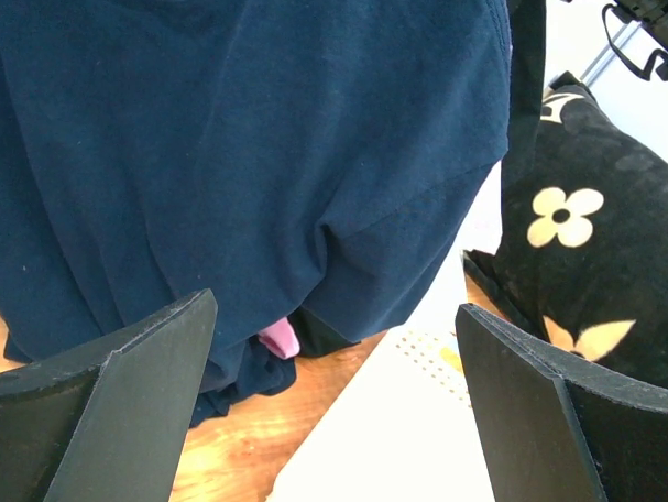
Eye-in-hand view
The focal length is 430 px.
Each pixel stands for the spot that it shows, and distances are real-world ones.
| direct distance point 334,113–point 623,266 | 56 cm |
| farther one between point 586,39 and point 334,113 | point 586,39 |
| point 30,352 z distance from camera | 34 cm |
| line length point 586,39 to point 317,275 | 85 cm |
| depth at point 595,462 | 7 cm |
